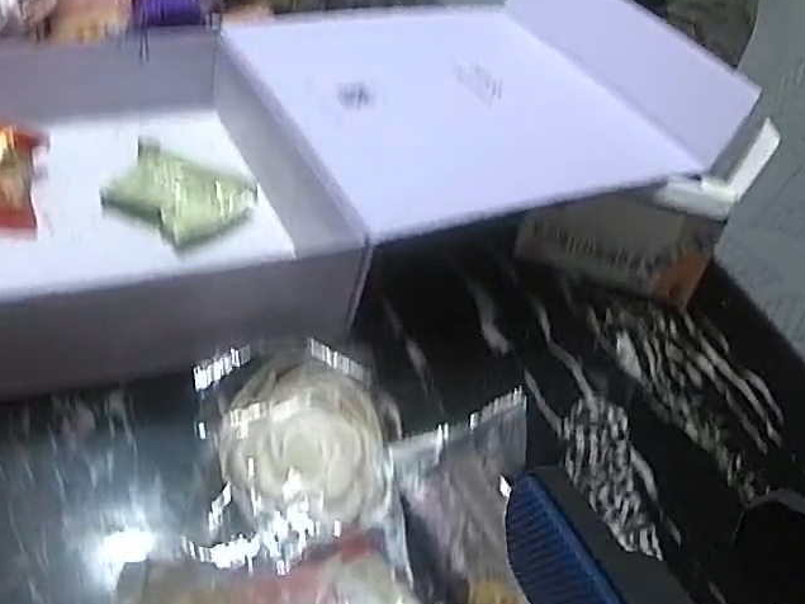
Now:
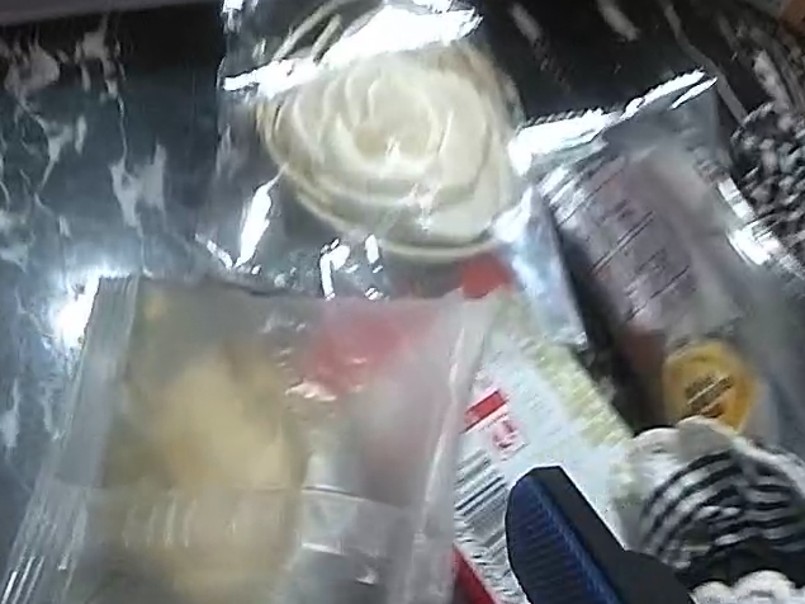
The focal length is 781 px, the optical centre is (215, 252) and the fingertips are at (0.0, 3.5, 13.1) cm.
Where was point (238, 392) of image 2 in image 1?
out of view
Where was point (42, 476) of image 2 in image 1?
out of view
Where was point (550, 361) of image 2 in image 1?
[390, 596]
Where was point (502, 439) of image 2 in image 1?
out of view
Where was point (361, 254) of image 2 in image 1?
[274, 540]
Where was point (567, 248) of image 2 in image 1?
[411, 526]
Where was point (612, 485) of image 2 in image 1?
out of view
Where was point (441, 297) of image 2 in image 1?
[322, 562]
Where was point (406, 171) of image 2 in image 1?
[302, 488]
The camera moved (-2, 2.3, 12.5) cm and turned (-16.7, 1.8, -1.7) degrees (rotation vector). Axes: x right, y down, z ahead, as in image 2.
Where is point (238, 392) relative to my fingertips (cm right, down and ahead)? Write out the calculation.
In image 1: out of view, so can't triangulate
Estimated depth ≈ 13.9 cm
Right of the camera = (x - centre x) × depth / focal length = (238 - 215) × 13.9 / 781 = 0.4 cm
Down from the camera = (y - centre y) × depth / focal length = (392 - 252) × 13.9 / 781 = 2.5 cm
Offset = (right, down, depth) - fingertips = (0.4, 2.5, 13.9) - (0.0, 3.5, 13.1) = (0.4, -1.0, 0.8) cm
Between the fingers? maybe
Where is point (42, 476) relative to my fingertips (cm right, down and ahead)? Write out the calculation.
In image 1: out of view, so can't triangulate
Estimated depth ≈ 14.0 cm
Right of the camera ≈ -3.3 cm
Down from the camera ≈ 4.2 cm
Offset = (right, down, depth) - fingertips = (-3.3, 4.2, 14.0) - (0.0, 3.5, 13.1) = (-3.3, 0.7, 0.9) cm
Between the fingers? maybe
